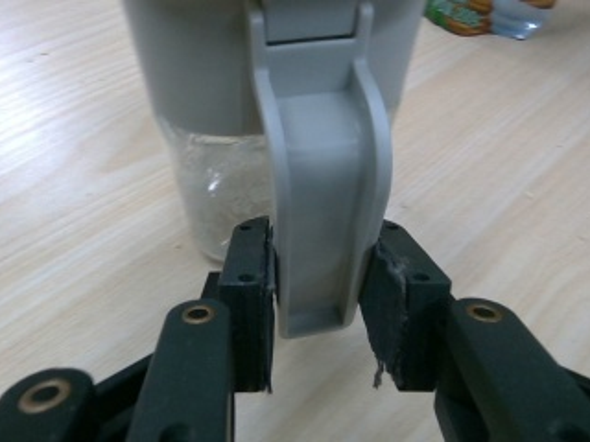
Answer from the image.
farther item, the spot at (568, 210) vs the spot at (87, 74): spot at (87, 74)
the spot at (417, 185) compared to the spot at (566, 126), nearer: spot at (417, 185)
the spot at (439, 39) depth estimate (m): 0.26
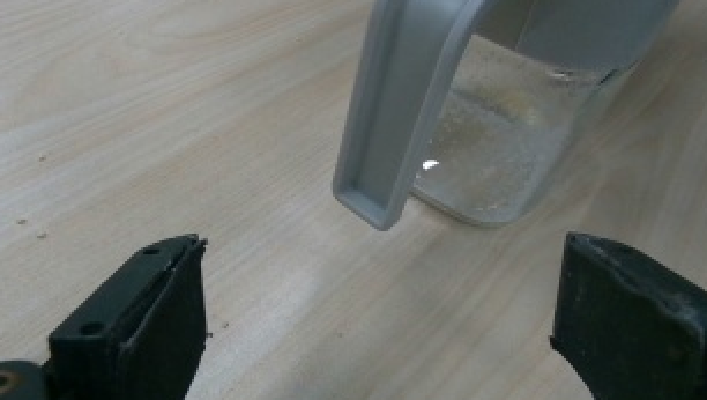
farther item, the spot at (86, 40) vs the spot at (682, 352): spot at (86, 40)
the spot at (10, 310) compared to the spot at (68, 179), nearer: spot at (10, 310)
the spot at (336, 17) depth estimate (m): 0.26
